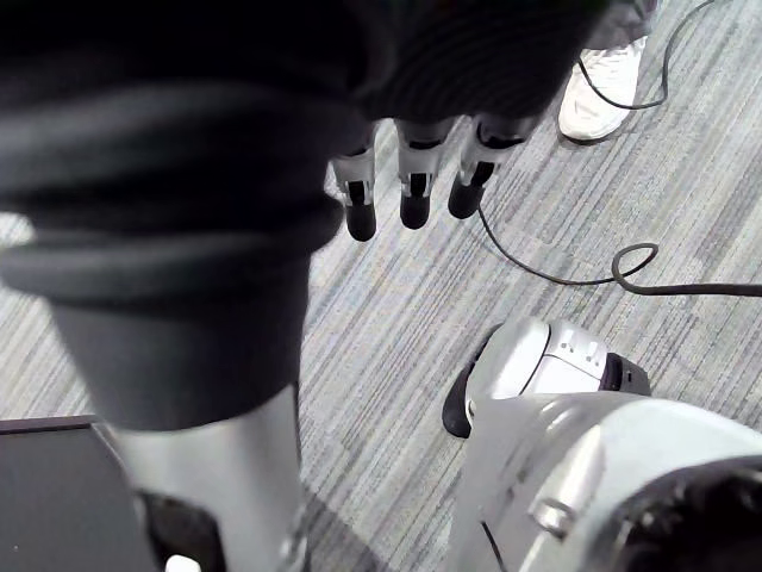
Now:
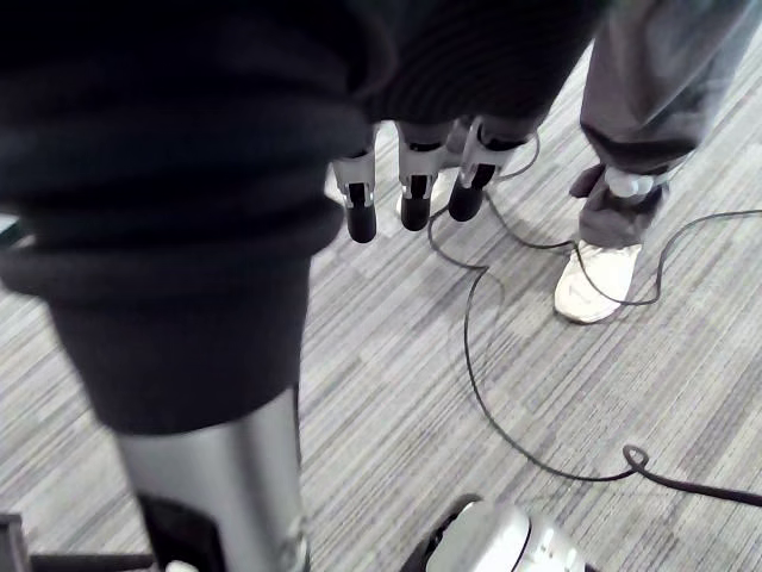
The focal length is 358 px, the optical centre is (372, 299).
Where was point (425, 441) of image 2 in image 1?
[449, 291]
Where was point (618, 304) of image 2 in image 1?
[626, 111]
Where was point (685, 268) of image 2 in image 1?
[691, 62]
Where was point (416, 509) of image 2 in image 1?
[452, 348]
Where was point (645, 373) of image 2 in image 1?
[657, 178]
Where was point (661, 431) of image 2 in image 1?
[676, 229]
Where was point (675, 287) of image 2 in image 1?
[682, 85]
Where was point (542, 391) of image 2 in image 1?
[556, 220]
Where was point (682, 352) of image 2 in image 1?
[693, 149]
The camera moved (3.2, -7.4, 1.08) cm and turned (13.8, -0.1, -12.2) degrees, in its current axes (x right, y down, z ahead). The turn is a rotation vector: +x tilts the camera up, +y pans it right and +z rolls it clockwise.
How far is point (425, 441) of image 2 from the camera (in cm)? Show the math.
Match in image 1: (449, 291)
Lens distortion: small
With the camera's turn undone = (449, 291) rotated by (-13.8, 0.1, 12.2) degrees = (443, 395)
Shift in y = 395 - 441 = -46 px
Pixels from centre = 395 - 299 = 96 px
Depth = (focal length × move down - pixels from centre × move ahead) / shift = (358 × (-7.4) - 96 × 1.08) / (-46) = (-2649.2 - 103.68) / (-46) = -2752.88 / (-46) = 59.8 cm
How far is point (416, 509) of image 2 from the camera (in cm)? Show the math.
Match in image 1: (452, 348)
Lens distortion: small
With the camera's turn undone = (452, 348) rotated by (-13.8, 0.1, 12.2) degrees = (436, 458)
Shift in y = 458 - 509 = -51 px
Pixels from centre = 458 - 299 = 159 px
Depth = (focal length × move down - pixels from centre × move ahead) / shift = (358 × (-7.4) - 159 × 1.08) / (-51) = (-2649.2 - 171.72) / (-51) = -2820.92 / (-51) = 55.3 cm
